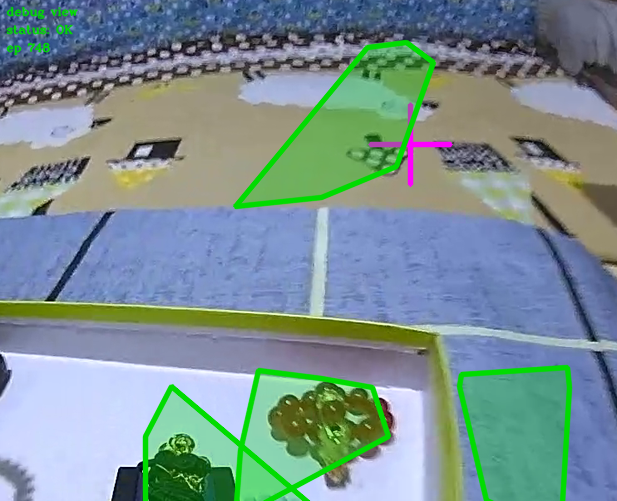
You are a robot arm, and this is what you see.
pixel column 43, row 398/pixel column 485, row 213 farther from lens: pixel column 485, row 213
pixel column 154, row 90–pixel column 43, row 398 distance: 84.9 cm
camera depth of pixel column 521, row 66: 113.8 cm
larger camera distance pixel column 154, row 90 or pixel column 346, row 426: pixel column 154, row 90
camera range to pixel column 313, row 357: 21.8 cm
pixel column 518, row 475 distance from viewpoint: 18.1 cm
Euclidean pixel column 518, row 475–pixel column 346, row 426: 7.9 cm
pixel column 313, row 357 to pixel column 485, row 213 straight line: 34.9 cm
